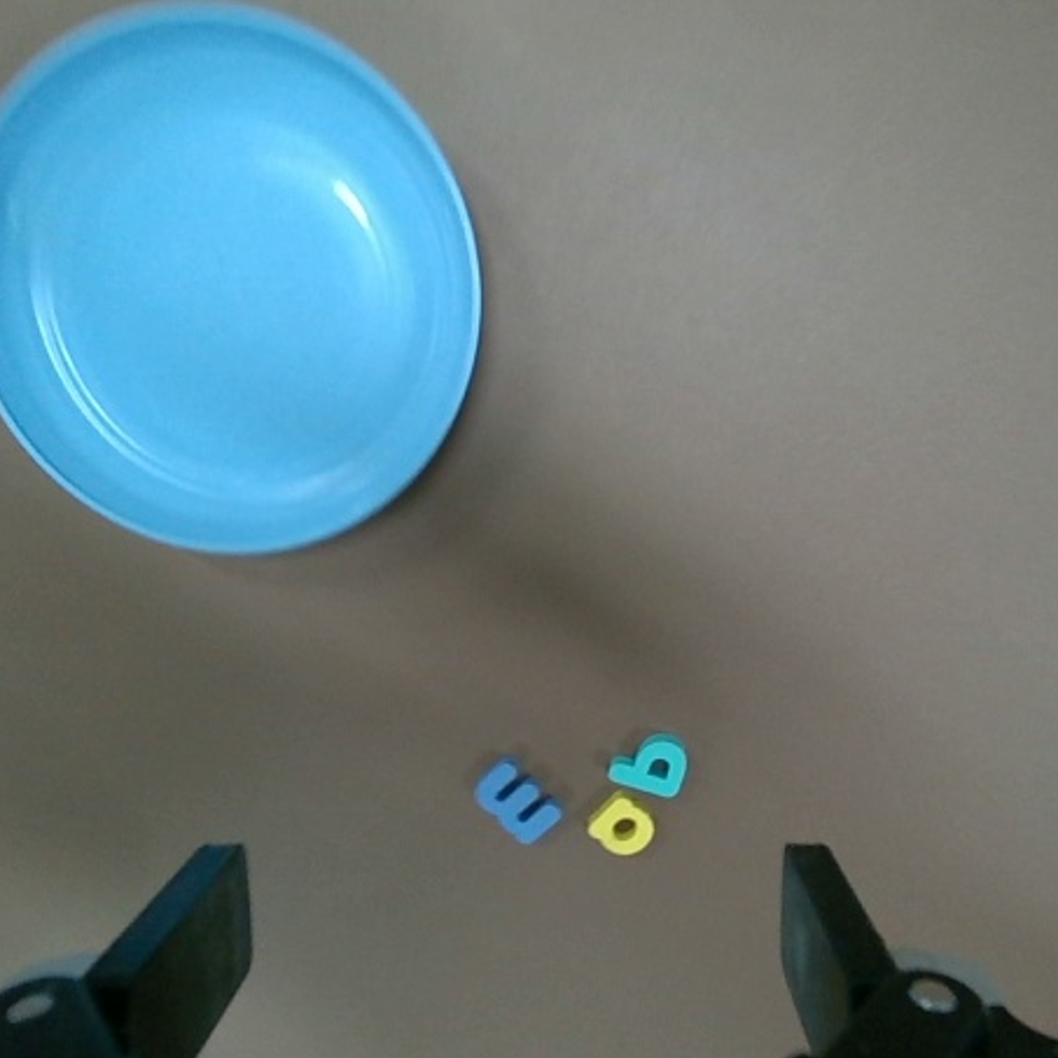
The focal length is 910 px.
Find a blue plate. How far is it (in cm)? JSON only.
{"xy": [213, 274], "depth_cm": 35.3}
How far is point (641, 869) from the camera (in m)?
0.41
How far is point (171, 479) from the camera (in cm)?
36.3
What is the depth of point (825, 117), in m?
0.34
